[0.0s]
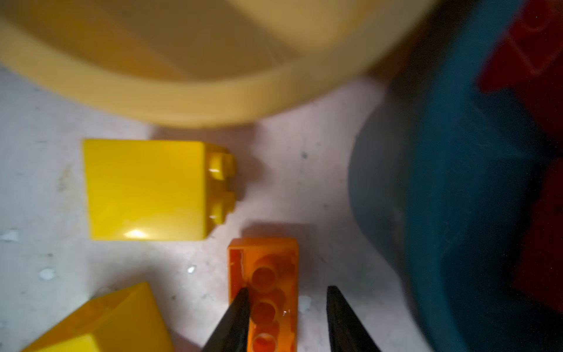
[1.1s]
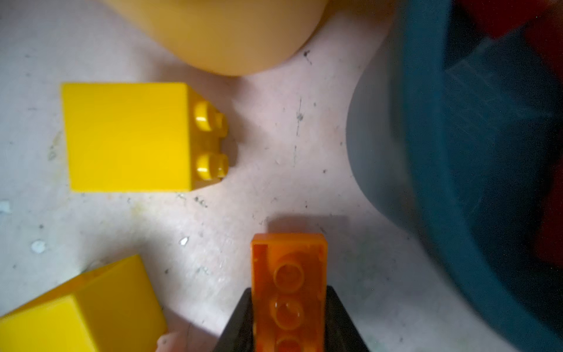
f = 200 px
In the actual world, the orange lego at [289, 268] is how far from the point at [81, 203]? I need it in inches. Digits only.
4.1
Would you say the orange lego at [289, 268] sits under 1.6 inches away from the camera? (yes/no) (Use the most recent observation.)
no
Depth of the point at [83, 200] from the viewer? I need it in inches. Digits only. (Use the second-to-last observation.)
3.8
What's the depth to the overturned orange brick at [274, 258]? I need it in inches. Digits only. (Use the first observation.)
3.6
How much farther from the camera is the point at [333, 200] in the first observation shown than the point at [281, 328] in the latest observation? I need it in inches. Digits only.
0.9
